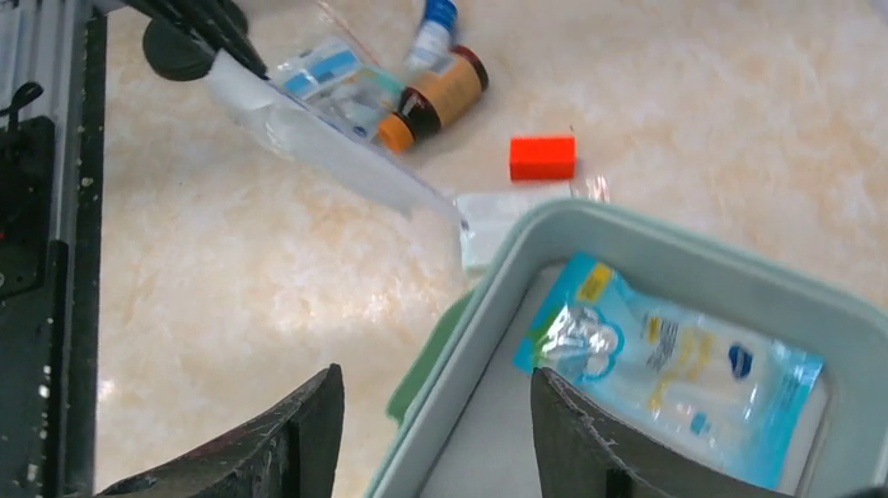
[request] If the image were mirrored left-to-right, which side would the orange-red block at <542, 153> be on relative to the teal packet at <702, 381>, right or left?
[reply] Right.
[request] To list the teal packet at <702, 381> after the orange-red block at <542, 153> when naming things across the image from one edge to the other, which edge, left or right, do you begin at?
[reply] Left.
